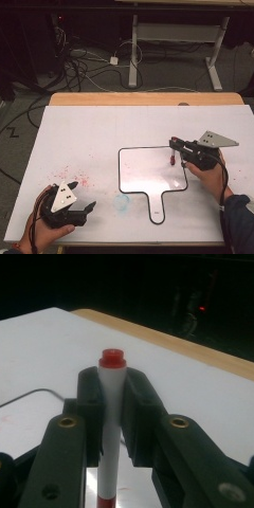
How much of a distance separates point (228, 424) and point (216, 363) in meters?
0.166

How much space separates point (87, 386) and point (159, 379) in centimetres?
23.0

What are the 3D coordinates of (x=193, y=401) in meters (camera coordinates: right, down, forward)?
(0.073, 0.023, 0.276)

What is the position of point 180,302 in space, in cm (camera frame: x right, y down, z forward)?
(36.2, -54.7, 166.7)

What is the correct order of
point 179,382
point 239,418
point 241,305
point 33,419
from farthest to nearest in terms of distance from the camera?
point 241,305, point 179,382, point 239,418, point 33,419

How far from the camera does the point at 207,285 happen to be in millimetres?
1723

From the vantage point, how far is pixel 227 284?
1623 mm

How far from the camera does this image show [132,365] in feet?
1.097

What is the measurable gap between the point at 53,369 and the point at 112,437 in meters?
0.233

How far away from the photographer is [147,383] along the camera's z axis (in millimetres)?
91

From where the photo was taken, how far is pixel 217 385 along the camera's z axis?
0.307 metres

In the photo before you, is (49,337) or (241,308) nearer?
(49,337)

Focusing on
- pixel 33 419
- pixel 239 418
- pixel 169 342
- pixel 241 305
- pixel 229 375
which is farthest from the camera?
pixel 241 305

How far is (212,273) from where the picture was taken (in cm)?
167.7

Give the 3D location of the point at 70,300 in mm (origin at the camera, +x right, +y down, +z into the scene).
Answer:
(-319, -451, 1261)

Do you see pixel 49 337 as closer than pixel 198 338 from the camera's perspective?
Yes

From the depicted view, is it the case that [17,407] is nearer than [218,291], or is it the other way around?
[17,407]

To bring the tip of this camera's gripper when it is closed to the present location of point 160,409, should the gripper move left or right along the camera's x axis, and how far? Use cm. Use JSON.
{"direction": "right", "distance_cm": 2.0}

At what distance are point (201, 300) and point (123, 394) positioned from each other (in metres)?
1.867

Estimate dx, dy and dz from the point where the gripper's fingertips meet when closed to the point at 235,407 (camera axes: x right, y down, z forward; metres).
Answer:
(0.125, 0.023, 0.159)

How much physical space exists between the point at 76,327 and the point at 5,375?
199 millimetres

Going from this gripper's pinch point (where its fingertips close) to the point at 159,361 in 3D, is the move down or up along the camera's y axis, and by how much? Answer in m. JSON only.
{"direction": "up", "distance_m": 0.035}

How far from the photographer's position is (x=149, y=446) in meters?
0.081

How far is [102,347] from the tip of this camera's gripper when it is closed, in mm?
276

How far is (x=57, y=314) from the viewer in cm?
51.4

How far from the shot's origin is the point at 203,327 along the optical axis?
1831 mm

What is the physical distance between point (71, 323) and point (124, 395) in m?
0.409
